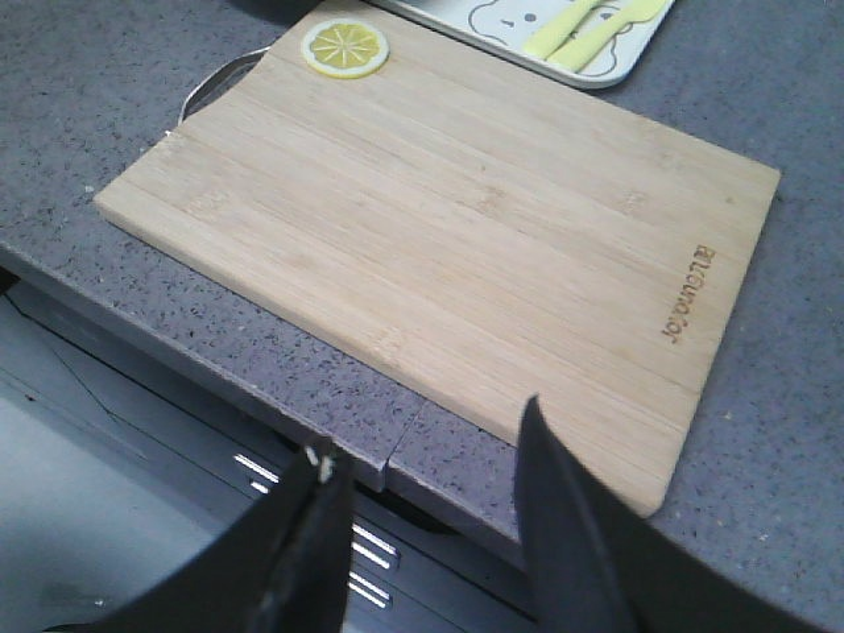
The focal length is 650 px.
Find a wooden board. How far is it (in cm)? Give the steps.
Position in the image: (462, 224)
Edges: (236, 85), (717, 347)
Apparent span = sqrt((717 - 236)^2 + (347 - 85)^2) = 548 px
True span: about 32.2 cm
Depth = focal length * true span / apparent span = 650 * 32.2 / 548 = 38.2 cm
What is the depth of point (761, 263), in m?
0.383
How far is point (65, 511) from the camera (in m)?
1.002
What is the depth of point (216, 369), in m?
0.328
